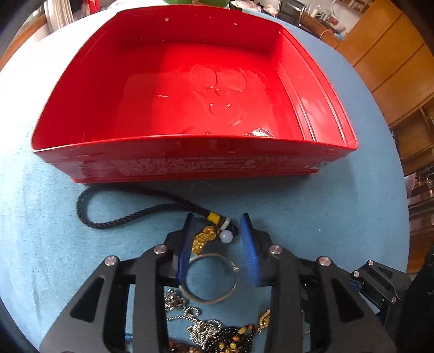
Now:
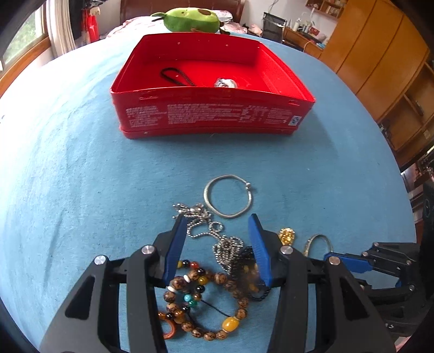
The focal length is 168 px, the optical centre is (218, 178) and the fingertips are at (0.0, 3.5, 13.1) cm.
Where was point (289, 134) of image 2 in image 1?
[305, 176]
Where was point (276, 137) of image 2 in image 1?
[285, 182]
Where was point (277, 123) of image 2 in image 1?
[295, 169]
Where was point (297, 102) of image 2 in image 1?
[334, 151]
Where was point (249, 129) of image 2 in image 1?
[251, 175]
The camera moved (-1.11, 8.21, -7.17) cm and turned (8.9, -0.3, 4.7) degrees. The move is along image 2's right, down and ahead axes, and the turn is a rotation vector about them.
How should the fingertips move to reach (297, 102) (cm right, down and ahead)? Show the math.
Same point in image 1: (334, 151)
Lens distortion: too large to triangulate
Estimated depth: about 17.4 cm
Right of the camera: about 9.7 cm
Down from the camera: about -9.3 cm
From the fingertips = (right, down, depth) - fingertips = (9.7, -9.3, 17.4) - (0.0, 3.5, 13.1) = (9.7, -12.8, 4.3) cm
Is that point where the fingertips would close? no
